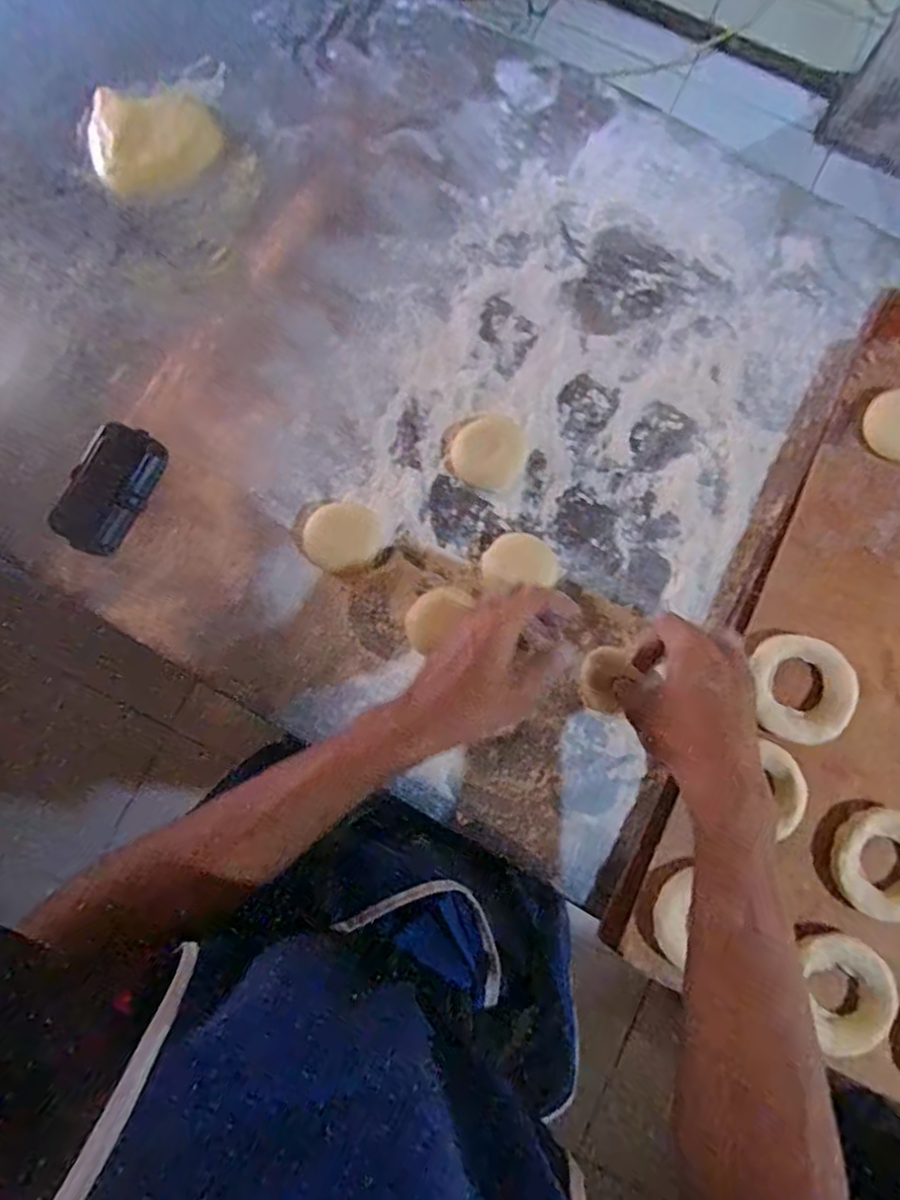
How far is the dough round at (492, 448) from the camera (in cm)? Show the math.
Edges: (448, 452), (529, 452)
Physical size ≈ 6.6 cm
Apparent size = 529 − 448 = 81 px
Focal length ≈ 610 px
Distance from the camera = focal length × physical size / apparent size = 610 × 6.6 / 81 = 49.7 cm
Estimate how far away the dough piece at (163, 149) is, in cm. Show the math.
Edges: (87, 143), (224, 143)
Physical size ≈ 12.1 cm
Apparent size = 224 − 87 = 137 px
Distance from the camera = focal length × physical size / apparent size = 610 × 12.1 / 137 = 53.9 cm
